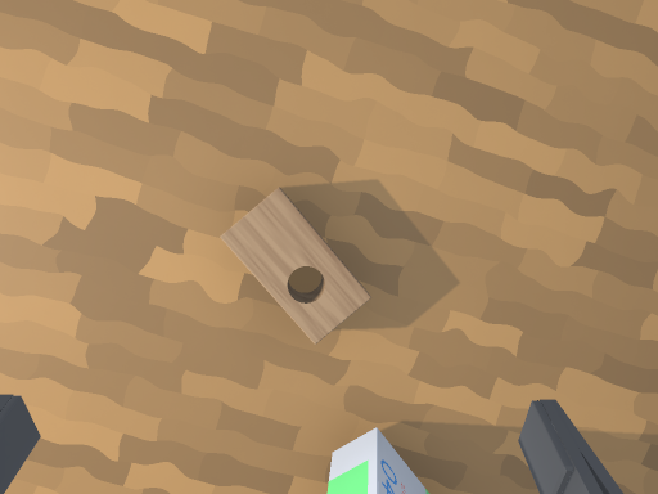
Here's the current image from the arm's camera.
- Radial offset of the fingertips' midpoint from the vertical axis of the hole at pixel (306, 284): 1.0 centimetres
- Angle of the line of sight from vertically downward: 9°
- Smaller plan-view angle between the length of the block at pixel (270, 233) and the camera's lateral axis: 50°
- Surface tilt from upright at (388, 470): 13°
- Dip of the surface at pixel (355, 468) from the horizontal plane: 90°
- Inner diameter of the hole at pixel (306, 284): 1.9 centimetres
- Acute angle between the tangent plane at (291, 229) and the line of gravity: 90°
